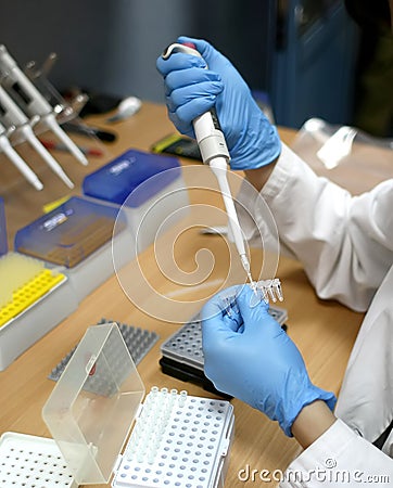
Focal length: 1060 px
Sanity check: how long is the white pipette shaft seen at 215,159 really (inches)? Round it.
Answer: approx. 10 in
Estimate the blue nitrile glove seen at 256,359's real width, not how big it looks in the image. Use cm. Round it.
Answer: approx. 8 cm
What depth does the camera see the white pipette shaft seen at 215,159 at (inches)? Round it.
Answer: approx. 41 in
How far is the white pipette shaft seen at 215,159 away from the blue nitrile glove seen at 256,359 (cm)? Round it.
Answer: approx. 20 cm
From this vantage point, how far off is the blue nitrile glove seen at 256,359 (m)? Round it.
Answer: approx. 1.00 m
